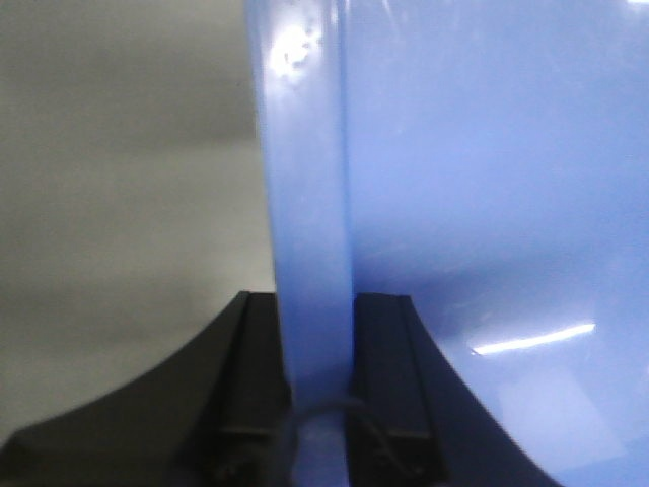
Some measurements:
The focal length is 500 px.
### Work out how far the spot at 520,118 is from the camera's viewpoint. In millimetres, please. Return JSON.
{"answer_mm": 120}

### Work out how far the spot at 494,63 is from the camera's viewpoint. In millimetres, please. Return JSON.
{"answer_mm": 115}

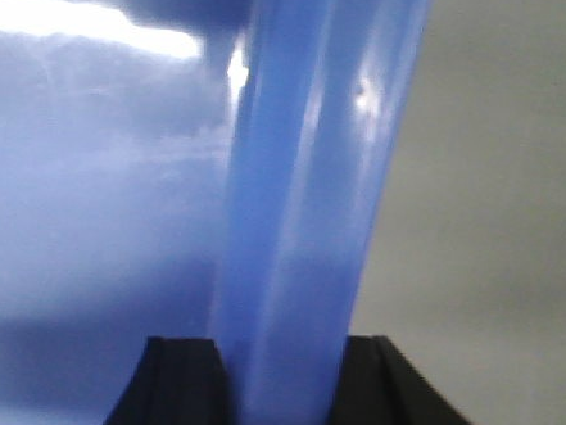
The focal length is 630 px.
### Work out how far the spot at 352,389 is from the camera's viewpoint. In millimetres, please. Return JSON.
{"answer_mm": 93}

### Work out how far the spot at 95,247 is from the camera's viewpoint. In millimetres, please. Return JSON.
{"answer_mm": 147}

